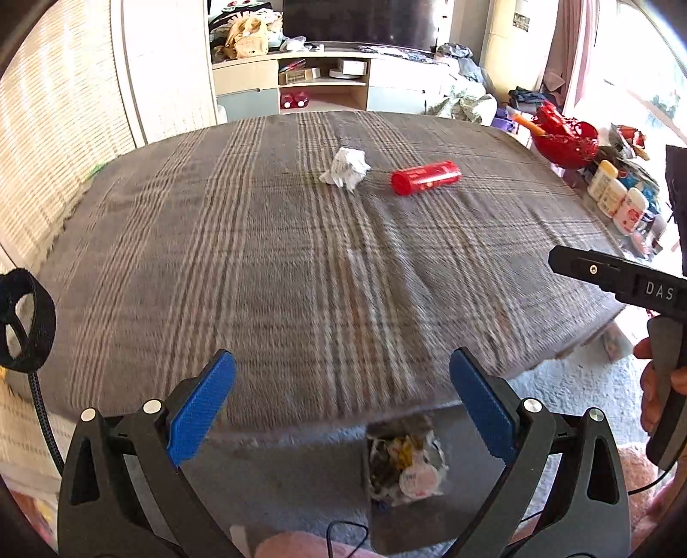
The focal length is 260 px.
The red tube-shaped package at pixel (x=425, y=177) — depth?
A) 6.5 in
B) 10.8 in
B

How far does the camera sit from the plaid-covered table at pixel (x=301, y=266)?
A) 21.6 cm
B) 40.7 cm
A

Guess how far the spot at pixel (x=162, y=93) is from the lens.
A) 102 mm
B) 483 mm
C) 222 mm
B

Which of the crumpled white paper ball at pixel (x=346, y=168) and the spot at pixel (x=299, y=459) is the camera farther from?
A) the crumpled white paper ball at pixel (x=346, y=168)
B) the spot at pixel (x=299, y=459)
B

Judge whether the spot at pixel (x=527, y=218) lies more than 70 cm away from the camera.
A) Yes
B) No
B

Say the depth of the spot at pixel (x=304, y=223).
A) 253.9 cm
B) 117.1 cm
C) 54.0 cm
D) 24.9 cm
D

